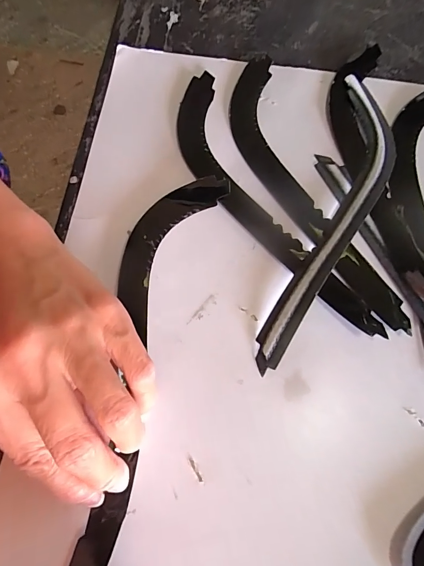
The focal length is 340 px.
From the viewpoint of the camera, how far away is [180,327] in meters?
0.198

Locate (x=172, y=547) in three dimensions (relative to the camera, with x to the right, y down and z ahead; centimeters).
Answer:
(-1.9, 13.0, 16.8)

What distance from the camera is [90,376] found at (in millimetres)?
139

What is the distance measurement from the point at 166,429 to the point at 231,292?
0.084 metres

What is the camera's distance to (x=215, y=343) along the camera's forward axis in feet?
0.642

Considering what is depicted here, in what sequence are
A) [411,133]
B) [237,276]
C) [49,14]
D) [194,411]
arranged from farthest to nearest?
[49,14]
[411,133]
[237,276]
[194,411]

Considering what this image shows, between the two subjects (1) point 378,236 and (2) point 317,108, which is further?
(2) point 317,108

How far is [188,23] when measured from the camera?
0.857 feet

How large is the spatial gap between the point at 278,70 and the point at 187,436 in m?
0.251

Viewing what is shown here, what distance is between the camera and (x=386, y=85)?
0.796 ft

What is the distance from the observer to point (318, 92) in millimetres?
243

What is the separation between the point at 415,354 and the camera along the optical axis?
0.634 ft

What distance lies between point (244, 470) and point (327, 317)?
3.66 inches

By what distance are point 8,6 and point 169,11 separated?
5.188 feet

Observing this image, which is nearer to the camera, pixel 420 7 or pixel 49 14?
pixel 420 7

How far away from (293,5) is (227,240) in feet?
0.656

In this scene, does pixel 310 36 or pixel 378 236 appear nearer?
pixel 378 236

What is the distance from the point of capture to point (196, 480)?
17.6cm

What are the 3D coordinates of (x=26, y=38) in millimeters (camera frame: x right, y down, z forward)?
(-706, -932, 1304)

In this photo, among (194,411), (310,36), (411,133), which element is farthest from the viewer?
(310,36)

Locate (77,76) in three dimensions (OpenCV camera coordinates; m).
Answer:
(-0.479, -0.735, 1.219)

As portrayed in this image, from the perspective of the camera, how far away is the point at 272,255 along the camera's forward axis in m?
0.209

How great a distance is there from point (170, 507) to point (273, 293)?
125 millimetres
